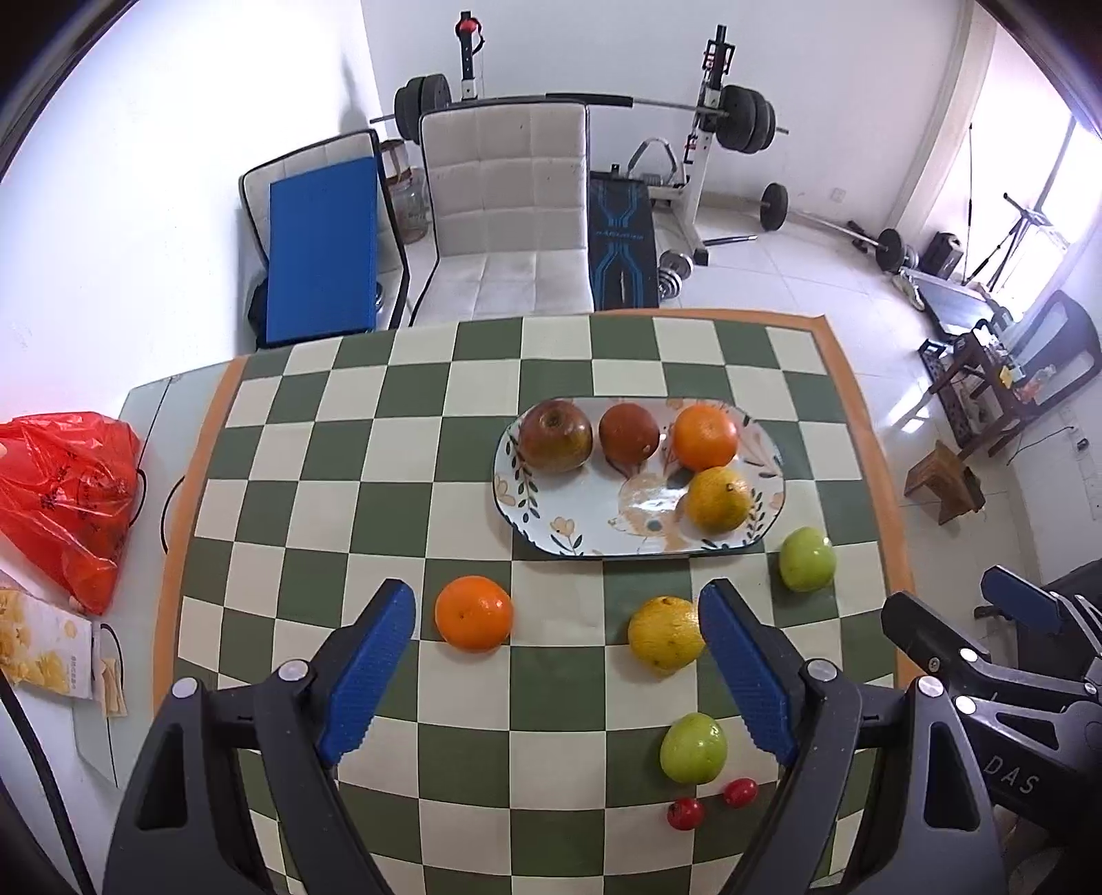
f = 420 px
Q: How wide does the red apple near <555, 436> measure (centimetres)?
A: 6.5 centimeters.
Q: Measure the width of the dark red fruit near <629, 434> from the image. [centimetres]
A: 5.3 centimeters.
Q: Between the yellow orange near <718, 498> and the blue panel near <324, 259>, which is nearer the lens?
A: The yellow orange.
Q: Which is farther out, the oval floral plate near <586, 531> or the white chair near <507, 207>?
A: The white chair.
